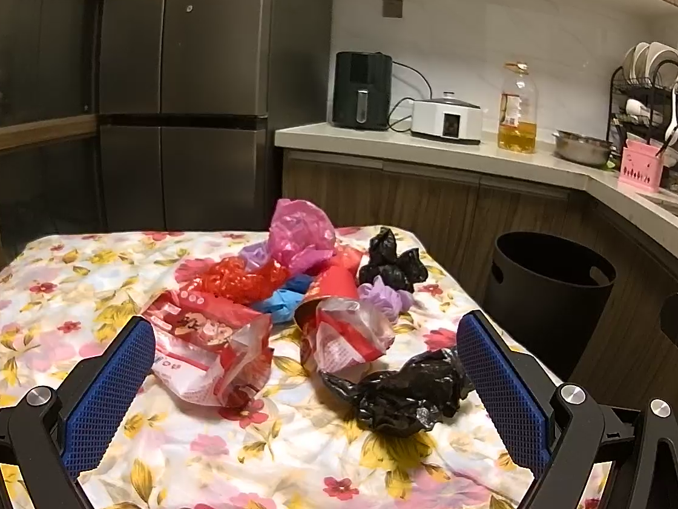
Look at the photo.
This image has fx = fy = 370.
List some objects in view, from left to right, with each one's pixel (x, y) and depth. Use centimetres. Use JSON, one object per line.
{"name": "red plastic packaging bag", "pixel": [211, 350], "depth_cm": 31.4}
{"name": "red plastic bag", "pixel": [229, 279], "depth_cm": 40.5}
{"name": "purple plastic bag", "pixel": [255, 256], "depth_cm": 54.2}
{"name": "pink plastic bag", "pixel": [301, 236], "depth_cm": 48.2}
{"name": "pink plastic bag", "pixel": [345, 332], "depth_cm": 33.6}
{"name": "red plastic bag", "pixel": [347, 257], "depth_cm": 51.9}
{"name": "black air fryer", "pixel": [361, 97], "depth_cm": 128.8}
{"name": "purple plastic bag", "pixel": [391, 302], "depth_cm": 44.0}
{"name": "black plastic bag", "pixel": [402, 272], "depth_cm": 49.2}
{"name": "black plastic bag", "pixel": [430, 387], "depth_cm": 26.5}
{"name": "white rice cooker", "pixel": [447, 117], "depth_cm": 117.1}
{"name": "black trash can", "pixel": [549, 292], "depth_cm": 41.4}

